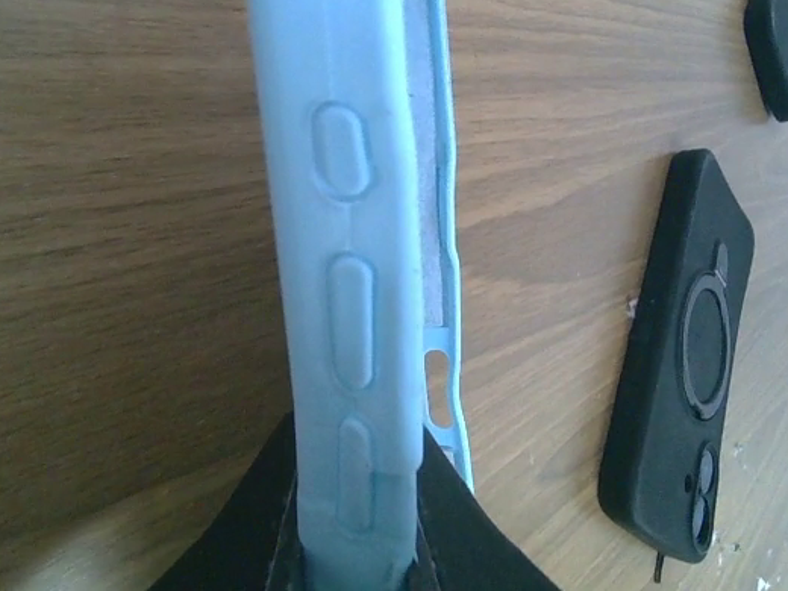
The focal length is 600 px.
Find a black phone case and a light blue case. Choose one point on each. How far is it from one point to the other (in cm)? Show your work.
Black phone case: pixel (658, 470), depth ≈ 19.9 cm
Light blue case: pixel (347, 26), depth ≈ 4.5 cm
Gap across the image ≈ 14.2 cm
Depth gap = 19.9 − 4.5 = 15.4 cm
Distance = √(gap across the image² + depth gap²) = √(14.2² + 15.4²) = 20.9 cm
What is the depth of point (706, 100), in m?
0.269
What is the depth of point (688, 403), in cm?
21.6
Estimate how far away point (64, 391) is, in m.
0.087
